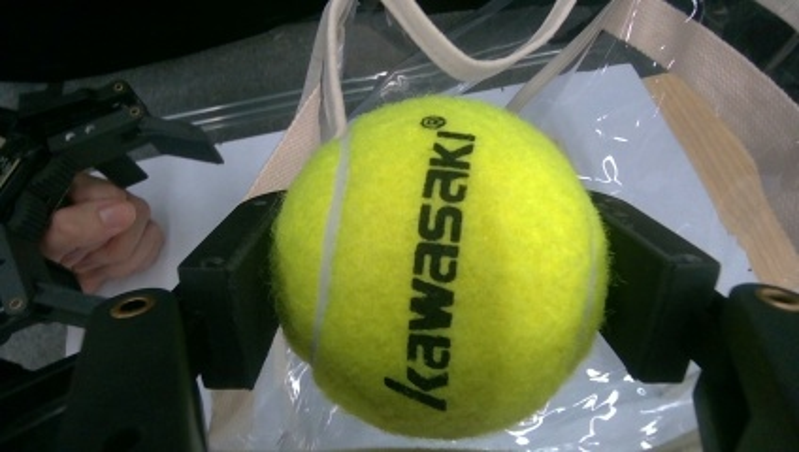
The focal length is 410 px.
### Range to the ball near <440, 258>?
about 67 millimetres

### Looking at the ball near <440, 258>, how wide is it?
about 64 millimetres

